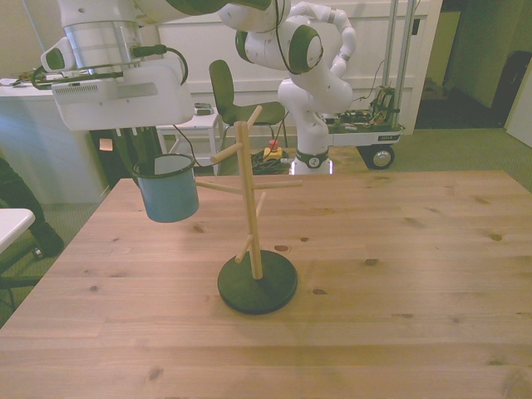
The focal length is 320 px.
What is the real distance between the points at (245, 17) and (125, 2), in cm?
24.7
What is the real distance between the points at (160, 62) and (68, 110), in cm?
16.8
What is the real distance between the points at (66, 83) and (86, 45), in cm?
8.6
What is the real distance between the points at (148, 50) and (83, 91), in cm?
11.6
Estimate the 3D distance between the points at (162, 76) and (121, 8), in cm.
9.0
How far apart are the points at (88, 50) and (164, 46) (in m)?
0.086
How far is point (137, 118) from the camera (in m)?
0.424
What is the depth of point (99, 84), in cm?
42.3
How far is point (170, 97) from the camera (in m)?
0.398
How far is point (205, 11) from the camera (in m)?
0.409
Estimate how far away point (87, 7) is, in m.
0.361
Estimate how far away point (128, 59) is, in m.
0.395
